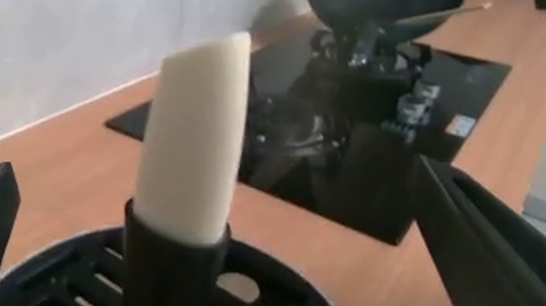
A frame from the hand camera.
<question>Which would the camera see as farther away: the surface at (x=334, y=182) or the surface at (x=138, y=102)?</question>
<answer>surface at (x=138, y=102)</answer>
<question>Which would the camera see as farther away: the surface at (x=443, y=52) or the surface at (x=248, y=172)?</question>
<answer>surface at (x=443, y=52)</answer>
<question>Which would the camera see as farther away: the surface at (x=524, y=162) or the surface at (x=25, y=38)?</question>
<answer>surface at (x=524, y=162)</answer>
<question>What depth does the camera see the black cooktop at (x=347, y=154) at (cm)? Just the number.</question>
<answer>78</answer>
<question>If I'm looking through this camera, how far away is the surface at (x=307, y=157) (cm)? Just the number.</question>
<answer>76</answer>
